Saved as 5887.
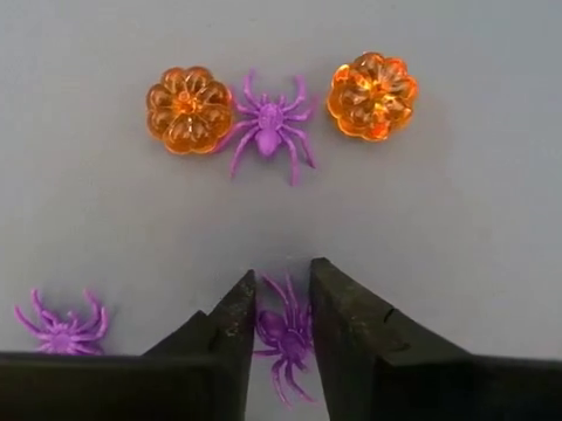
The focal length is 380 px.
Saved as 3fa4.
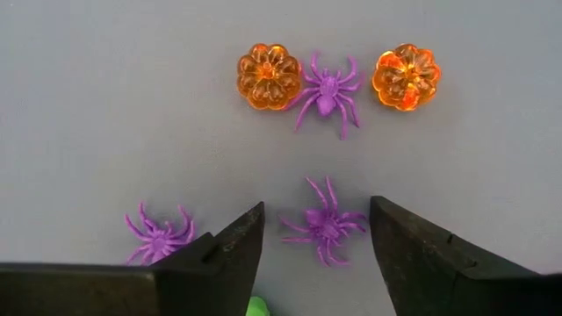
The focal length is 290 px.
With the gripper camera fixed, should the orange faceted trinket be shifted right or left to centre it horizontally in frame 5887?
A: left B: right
A
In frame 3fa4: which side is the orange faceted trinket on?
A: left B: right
B
